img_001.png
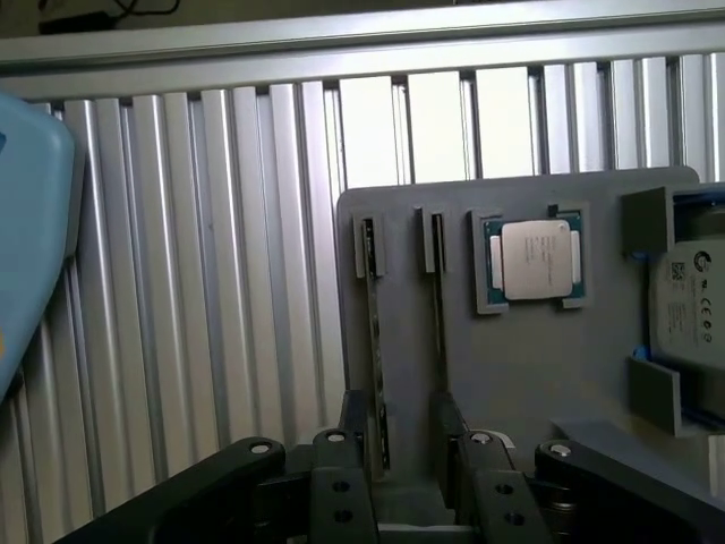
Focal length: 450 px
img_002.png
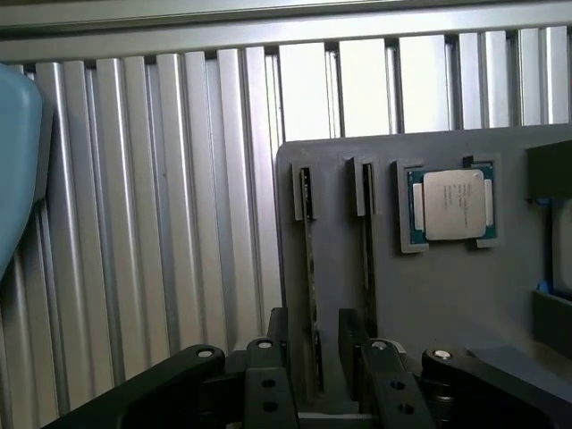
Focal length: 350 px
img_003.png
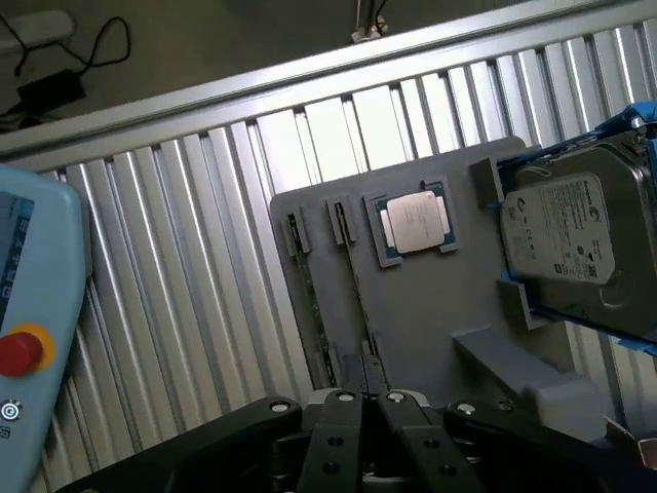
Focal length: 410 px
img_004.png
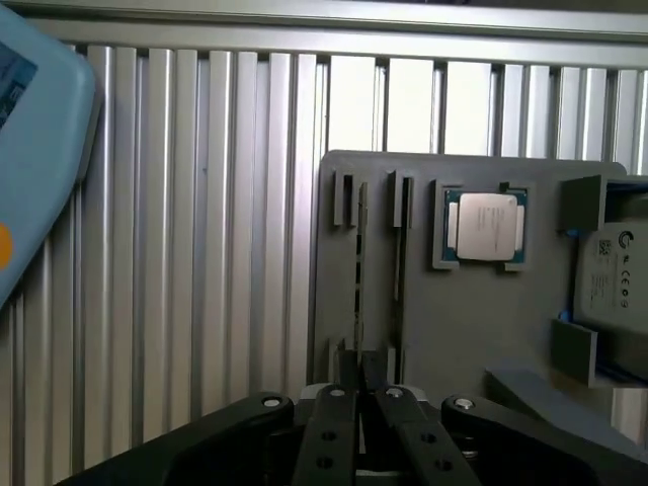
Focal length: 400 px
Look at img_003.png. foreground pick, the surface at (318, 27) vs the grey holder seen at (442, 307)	the grey holder seen at (442, 307)
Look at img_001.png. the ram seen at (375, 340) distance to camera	0.245 m
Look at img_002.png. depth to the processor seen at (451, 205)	0.213 m
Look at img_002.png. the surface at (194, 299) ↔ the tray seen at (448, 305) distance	0.169 m
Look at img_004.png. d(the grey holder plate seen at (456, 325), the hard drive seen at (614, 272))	0.096 m
